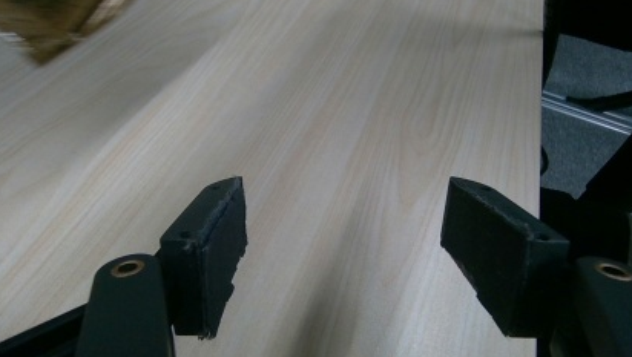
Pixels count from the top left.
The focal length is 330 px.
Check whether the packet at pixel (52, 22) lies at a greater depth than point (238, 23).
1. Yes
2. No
2.
